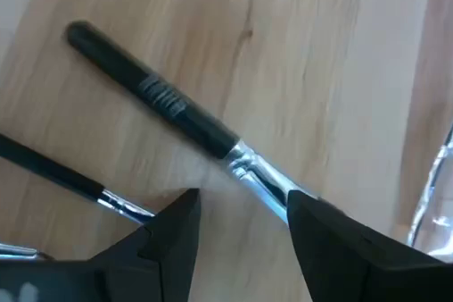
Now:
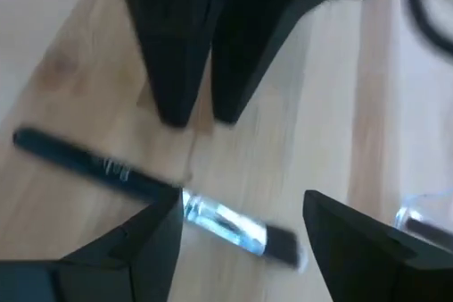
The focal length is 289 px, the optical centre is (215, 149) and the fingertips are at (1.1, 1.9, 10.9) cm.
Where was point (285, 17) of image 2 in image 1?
out of view
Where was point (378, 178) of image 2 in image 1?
[450, 55]
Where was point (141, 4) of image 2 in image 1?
out of view
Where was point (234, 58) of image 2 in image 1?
out of view
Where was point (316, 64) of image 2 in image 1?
out of view
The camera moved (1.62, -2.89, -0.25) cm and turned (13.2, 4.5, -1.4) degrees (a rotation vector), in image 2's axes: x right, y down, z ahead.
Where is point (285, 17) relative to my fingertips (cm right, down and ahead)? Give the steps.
Match in image 1: out of view, so can't triangulate
Depth by eye ≈ 11.7 cm
Right of the camera = (x − centre x) × depth ÷ focal length = (285 − 215) × 11.7 ÷ 289 = 2.8 cm
Down from the camera = (y − centre y) × depth ÷ focal length = (17 − 149) × 11.7 ÷ 289 = -5.3 cm
Offset = (right, down, depth) − fingertips = (2.8, -5.3, 11.7) − (1.1, 1.9, 10.9) = (1.7, -7.2, 0.8) cm
Between the fingers? no
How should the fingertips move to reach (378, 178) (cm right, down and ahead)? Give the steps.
Match in image 1: (450, 55)
Lens distortion: small
Corrected for the turn = (450, 55) rotated by (-13.2, -4.5, 1.4) degrees = (407, 133)
Parallax in y = 133 − 178 = -45 px
Pixels from centre = 133 − 149 = -16 px
Depth = (focal length × move down − pixels from centre × move ahead) ÷ parallax = (289 × (-2.89) − (-16) × (-0.25)) ÷ (-45) = (-835.21 − 4) ÷ (-45) = -839.21 ÷ (-45) = 18.6 cm
Right of the camera = (x − centre x) × depth ÷ focal length = (378 − 215) × 18.6 ÷ 289 = 10.5 cm
Down from the camera = (y − centre y) × depth ÷ focal length = (178 − 149) × 18.6 ÷ 289 = 1.9 cm
Offset = (right, down, depth) − fingertips = (10.5, 1.9, 18.6) − (1.1, 1.9, 10.9) = (9.4, 0.0, 7.7) cm
Between the fingers? no
